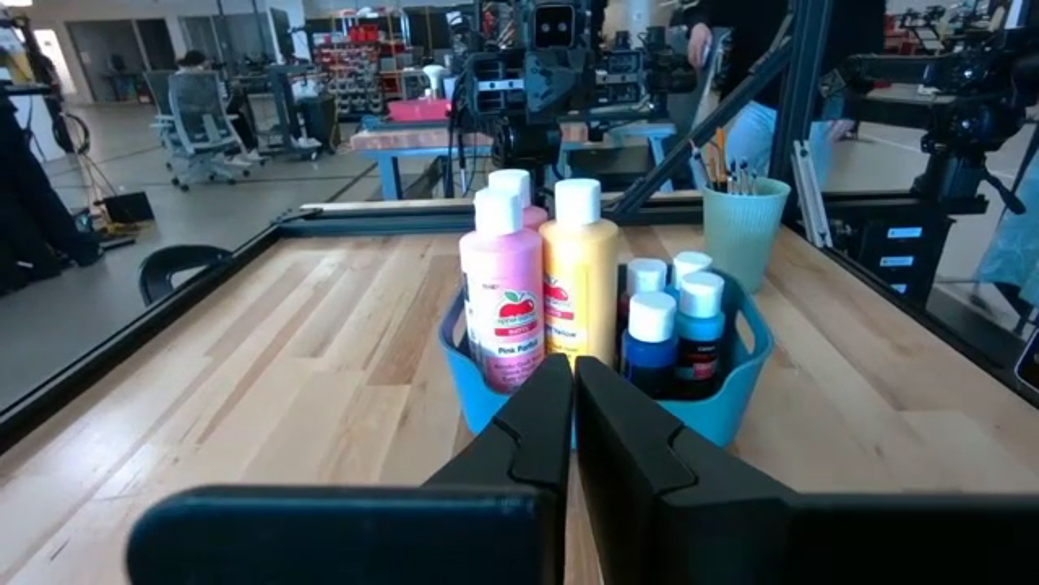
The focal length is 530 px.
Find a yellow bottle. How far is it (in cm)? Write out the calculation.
Position in the image: (578, 234)
Opposite edges: (546, 273), (616, 270)
Apparent size = √((616 - 546)² + (273 - 270)²) = 70 px
Physical size ≈ 4.4 cm
Depth = focal length · physical size / apparent size = 530 · 4.4 / 70 = 33.3 cm
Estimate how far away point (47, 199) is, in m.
2.85
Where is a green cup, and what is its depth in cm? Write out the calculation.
Position in the image: (741, 216)
Opposite edges: (705, 219), (773, 239)
Apparent size = √((773 - 705)² + (239 - 219)²) = 71 px
Physical size ≈ 6.9 cm
Depth = focal length · physical size / apparent size = 530 · 6.9 / 71 = 51.5 cm
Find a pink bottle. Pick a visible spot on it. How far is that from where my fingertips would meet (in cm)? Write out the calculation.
Where the fingertips would meet: at (571, 388), depth ≈ 11.0 cm
Pink bottle: at (499, 249), depth ≈ 29.5 cm
Forward = object depth - fingertip depth = 29.5 - 11.0 = 18.5 cm
Right of the fingertips ≈ -2.3 cm
Down from the fingertips ≈ -4.5 cm
Total distance = √(forward² + right² + down²) = √(18.5² + (-2.3)² + (-4.5)²) = 19.2 cm
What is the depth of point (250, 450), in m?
0.34
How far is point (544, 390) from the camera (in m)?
0.09
